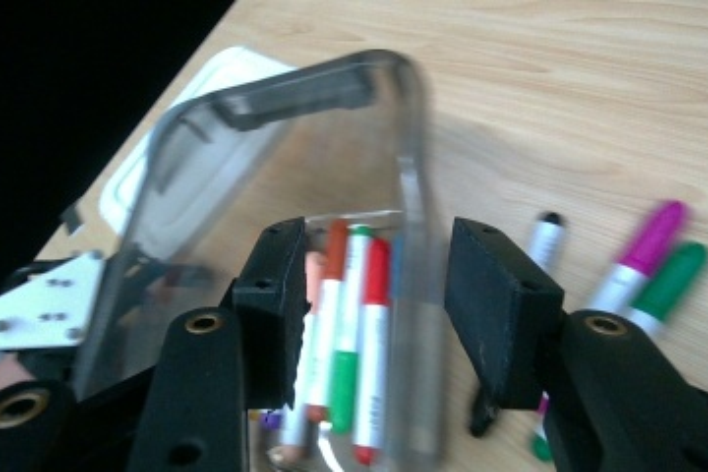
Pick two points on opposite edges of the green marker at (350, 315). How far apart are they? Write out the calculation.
Real size ≈ 13.5 cm
Endpoints: (338, 433), (360, 224)
Size in the image = √((360 − 338)² + (433 − 224)²) = 210 px
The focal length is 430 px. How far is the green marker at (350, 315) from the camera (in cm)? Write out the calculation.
Depth = focal length × real size ÷ size in the image = 430 × 13.5 ÷ 210 = 27.6 cm
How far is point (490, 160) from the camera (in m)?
0.30
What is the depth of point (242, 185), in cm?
39.7
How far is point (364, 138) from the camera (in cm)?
35.6
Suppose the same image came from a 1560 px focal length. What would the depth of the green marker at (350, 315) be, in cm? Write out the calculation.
Depth = focal length × real size ÷ size in the image = 1560 × 13.5 ÷ 210 = 100.3 cm
